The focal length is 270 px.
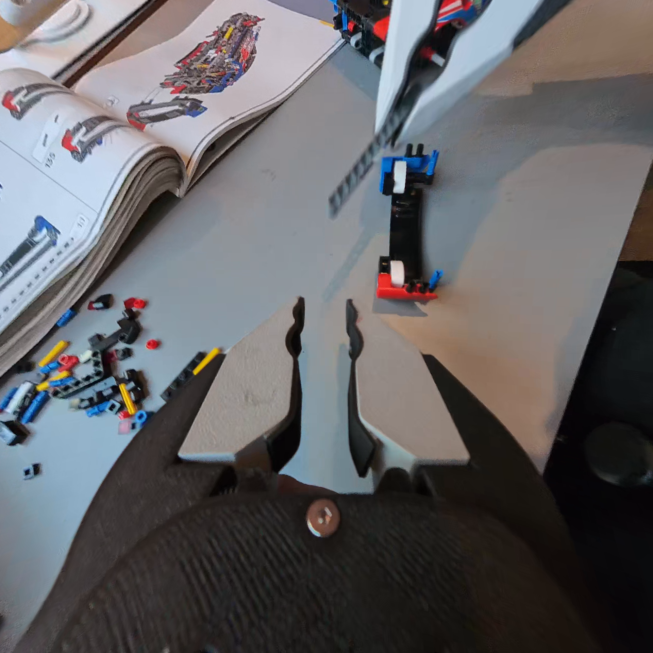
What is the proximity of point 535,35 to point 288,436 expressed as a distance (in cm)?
43.3

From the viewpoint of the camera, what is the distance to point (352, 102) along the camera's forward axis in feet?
0.888

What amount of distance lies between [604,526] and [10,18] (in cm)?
59.2

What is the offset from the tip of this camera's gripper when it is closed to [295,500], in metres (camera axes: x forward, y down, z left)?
(-0.100, 0.048, 0.006)

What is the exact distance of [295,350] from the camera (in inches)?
4.26

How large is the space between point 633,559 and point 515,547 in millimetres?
137

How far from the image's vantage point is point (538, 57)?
0.859ft

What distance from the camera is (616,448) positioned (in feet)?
0.441

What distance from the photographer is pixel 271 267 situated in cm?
22.1

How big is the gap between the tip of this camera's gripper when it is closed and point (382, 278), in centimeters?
5.2

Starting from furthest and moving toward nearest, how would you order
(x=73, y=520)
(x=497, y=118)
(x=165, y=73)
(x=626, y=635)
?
1. (x=165, y=73)
2. (x=497, y=118)
3. (x=73, y=520)
4. (x=626, y=635)

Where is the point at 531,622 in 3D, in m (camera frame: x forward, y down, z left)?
(0.039, 0.042, -0.029)

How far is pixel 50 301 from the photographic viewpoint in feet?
0.702

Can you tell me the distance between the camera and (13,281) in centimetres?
22.1

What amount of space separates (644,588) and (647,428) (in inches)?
2.61

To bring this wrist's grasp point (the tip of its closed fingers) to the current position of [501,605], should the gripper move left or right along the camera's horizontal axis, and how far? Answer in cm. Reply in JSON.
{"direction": "right", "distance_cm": 2.6}

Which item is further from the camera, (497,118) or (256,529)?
(497,118)

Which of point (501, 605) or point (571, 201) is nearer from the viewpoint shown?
point (501, 605)

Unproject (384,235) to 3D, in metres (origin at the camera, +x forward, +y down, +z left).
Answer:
(0.219, -0.073, -0.046)

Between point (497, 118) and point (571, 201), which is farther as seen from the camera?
point (497, 118)

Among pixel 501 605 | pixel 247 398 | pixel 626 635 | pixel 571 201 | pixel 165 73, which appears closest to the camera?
pixel 501 605

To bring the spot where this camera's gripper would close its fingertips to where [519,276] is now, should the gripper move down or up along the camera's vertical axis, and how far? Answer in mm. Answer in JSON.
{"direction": "up", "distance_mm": 21}

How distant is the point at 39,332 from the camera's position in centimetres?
21.3

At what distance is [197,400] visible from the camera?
7.7 cm

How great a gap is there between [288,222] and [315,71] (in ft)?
0.631

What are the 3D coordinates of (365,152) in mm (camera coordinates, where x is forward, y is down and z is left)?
(150, -95, -21)

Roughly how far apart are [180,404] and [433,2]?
0.200 m
